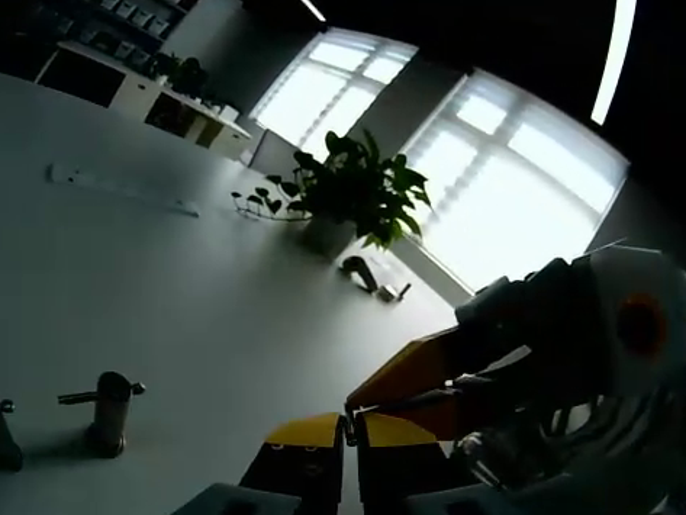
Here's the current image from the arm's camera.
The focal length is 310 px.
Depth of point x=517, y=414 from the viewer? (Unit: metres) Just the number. 0.113
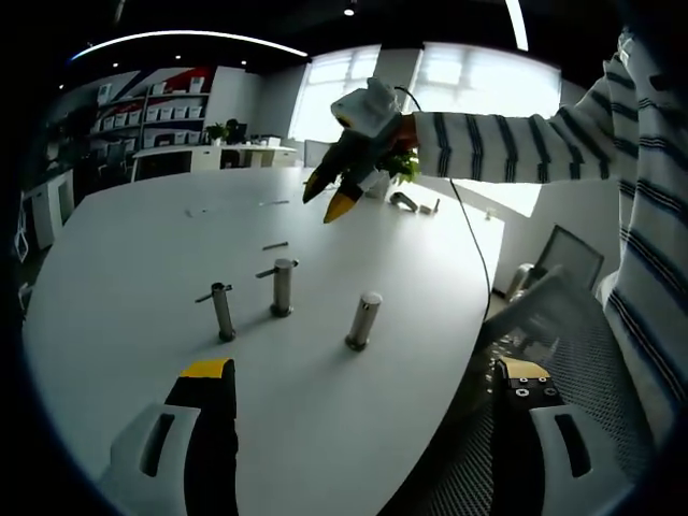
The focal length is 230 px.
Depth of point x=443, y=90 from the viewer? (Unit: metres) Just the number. 1.946
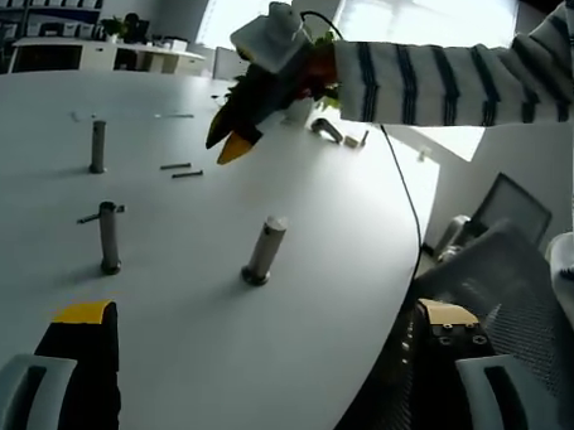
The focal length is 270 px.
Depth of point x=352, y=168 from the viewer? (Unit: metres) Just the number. 0.688
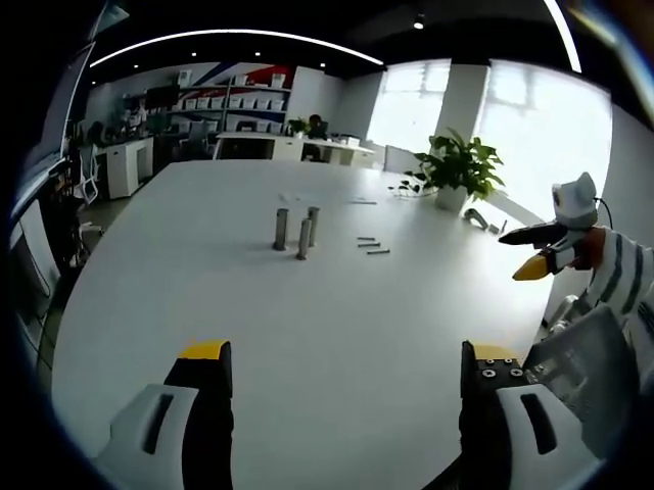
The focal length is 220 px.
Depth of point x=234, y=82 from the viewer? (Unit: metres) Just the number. 3.351
